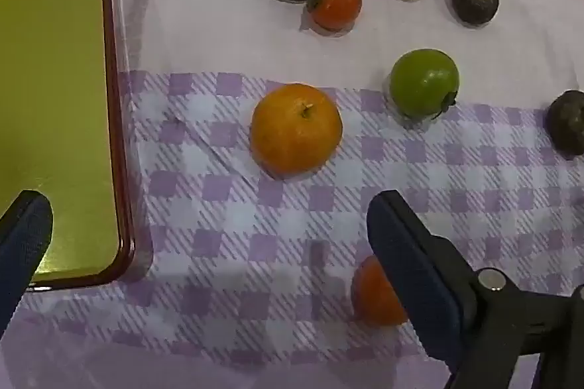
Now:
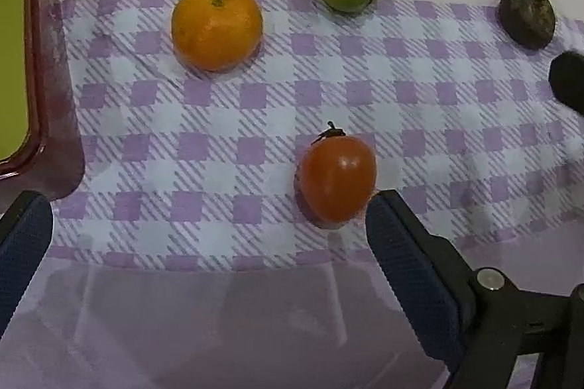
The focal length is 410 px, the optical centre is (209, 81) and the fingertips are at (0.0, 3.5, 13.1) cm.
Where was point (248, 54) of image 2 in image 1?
[323, 160]
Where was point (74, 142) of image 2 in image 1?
[143, 230]
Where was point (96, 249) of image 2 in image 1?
[163, 338]
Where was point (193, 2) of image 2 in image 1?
[279, 110]
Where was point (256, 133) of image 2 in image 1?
[322, 236]
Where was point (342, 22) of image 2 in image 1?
[409, 126]
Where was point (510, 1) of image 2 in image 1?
[560, 110]
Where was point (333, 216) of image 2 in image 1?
[384, 321]
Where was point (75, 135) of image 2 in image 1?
[144, 223]
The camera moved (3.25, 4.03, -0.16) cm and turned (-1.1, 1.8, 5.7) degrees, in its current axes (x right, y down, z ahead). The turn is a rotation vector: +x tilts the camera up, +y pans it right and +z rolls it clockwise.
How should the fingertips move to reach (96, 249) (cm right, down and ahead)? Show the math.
Match in image 1: (163, 338)
Lens distortion: too large to triangulate
Estimated depth ≈ 15.5 cm
Right of the camera ≈ -4.7 cm
Down from the camera ≈ 7.0 cm
Offset = (right, down, depth) - fingertips = (-4.7, 7.0, 15.5) - (0.0, 3.5, 13.1) = (-4.7, 3.5, 2.4) cm
Would closing now pinch that exact spot? no
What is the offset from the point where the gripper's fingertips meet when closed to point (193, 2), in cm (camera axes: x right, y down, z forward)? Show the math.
Match in image 1: (279, 110)
Lens distortion: small
Corrected for the turn = (279, 110) rotated by (1.1, -1.8, -5.7) degrees = (268, 96)
Disparity in y = 96 - 2 = 94 px
Pixels from centre = 96 - 81 = 15 px
Depth = (focal length · move down - pixels from centre · move ahead) / disparity = (410 · 4.03 - 15 · (-0.16)) / 94 = (1652.3 - (-2.4)) / 94 = 1654.7 / 94 = 17.6 cm
Right of the camera = (x - centre x) · depth / focal length = (193 - 209) · 17.6 / 410 = -0.7 cm
Down from the camera = (y - centre y) · depth / focal length = (2 - 81) · 17.6 / 410 = -3.4 cm
Offset = (right, down, depth) - fingertips = (-0.7, -3.4, 17.6) - (0.0, 3.5, 13.1) = (-0.7, -6.9, 4.5) cm
Would closing now pinch that exact spot? no
